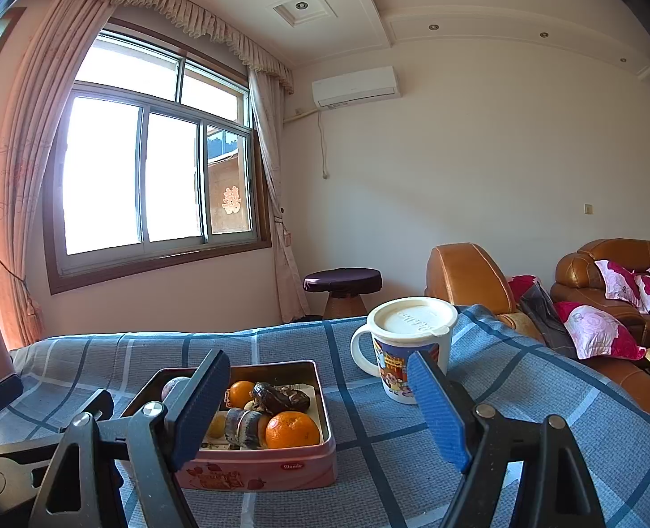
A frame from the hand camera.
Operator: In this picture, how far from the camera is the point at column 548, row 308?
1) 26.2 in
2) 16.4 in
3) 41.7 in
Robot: 3
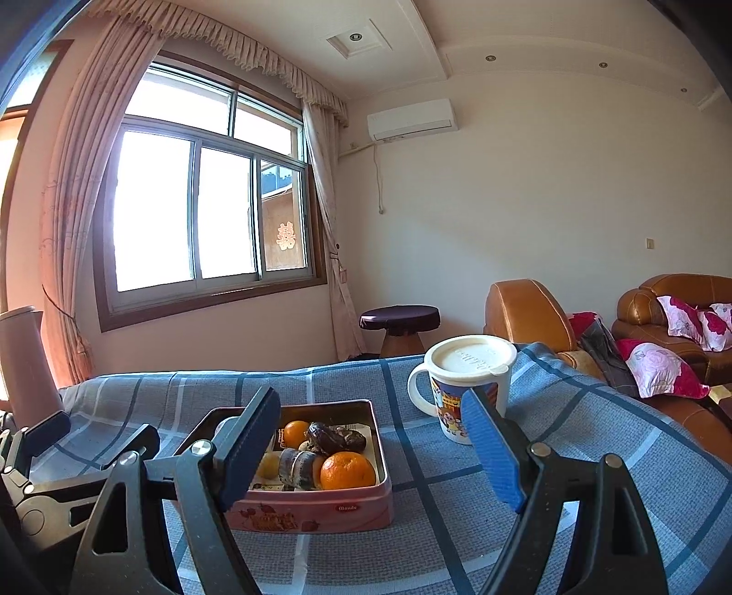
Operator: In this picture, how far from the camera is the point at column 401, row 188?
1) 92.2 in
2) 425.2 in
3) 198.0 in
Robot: 1
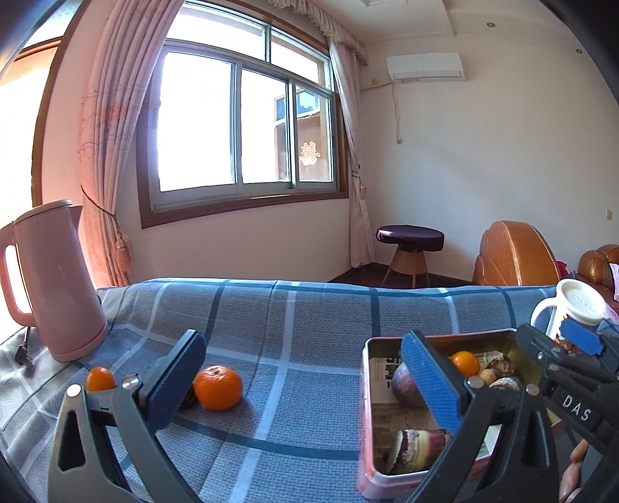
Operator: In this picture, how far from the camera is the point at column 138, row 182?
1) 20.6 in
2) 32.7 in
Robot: 2
